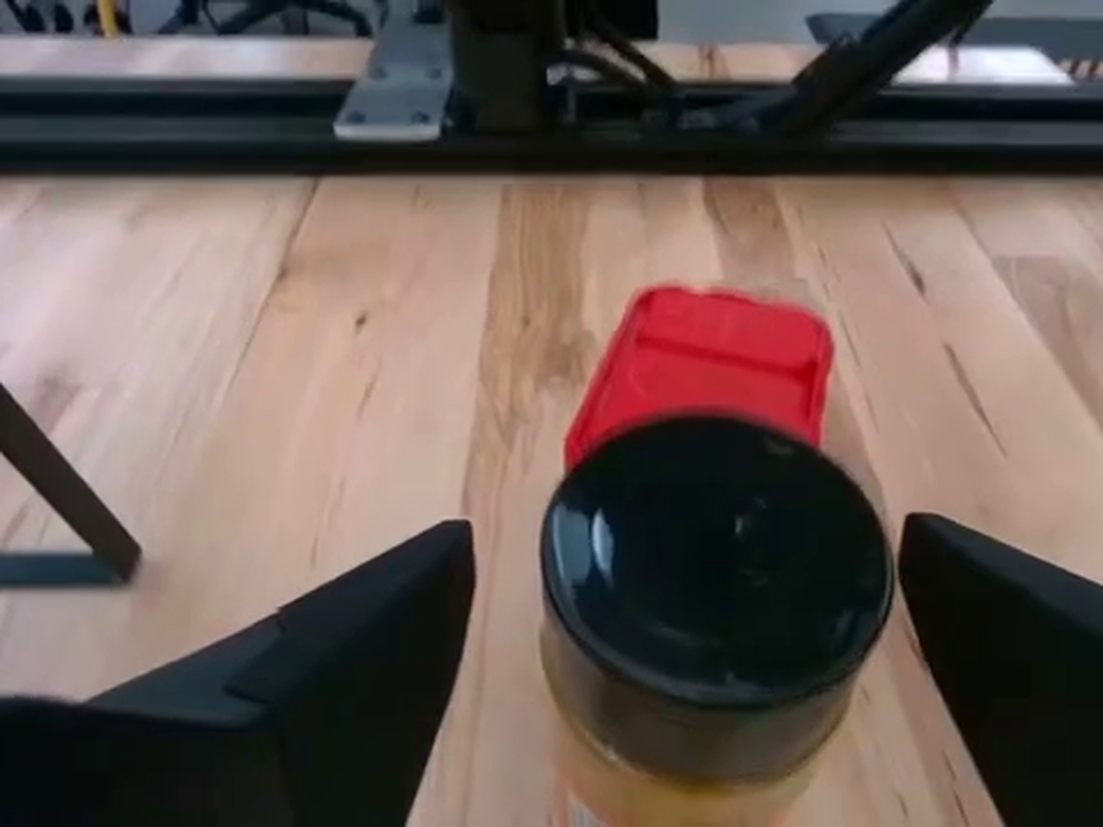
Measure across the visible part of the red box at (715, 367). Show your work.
Real span ≈ 5.3 cm
Endpoints: (590, 379), (830, 357)
Span in pixels = √((830 − 590)² + (379 − 357)²) = 241 px
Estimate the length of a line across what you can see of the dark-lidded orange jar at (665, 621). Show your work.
Real span ≈ 3.9 cm
Endpoints: (545, 621), (883, 621)
Span in pixels = 883 − 545 = 338 px
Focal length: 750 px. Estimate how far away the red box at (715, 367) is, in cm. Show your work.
Depth = focal length × real span ÷ span in pixels = 750 × 5.3 ÷ 241 = 16.5 cm
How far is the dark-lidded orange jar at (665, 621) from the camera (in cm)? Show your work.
Depth = focal length × real span ÷ span in pixels = 750 × 3.9 ÷ 338 = 8.7 cm
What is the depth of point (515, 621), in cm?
20.7
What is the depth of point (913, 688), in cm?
19.6
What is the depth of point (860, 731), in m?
0.187
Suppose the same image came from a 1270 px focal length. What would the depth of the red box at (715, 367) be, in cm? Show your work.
Depth = focal length × real span ÷ span in pixels = 1270 × 5.3 ÷ 241 = 27.9 cm
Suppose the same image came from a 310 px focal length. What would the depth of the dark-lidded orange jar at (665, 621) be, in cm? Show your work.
Depth = focal length × real span ÷ span in pixels = 310 × 3.9 ÷ 338 = 3.6 cm
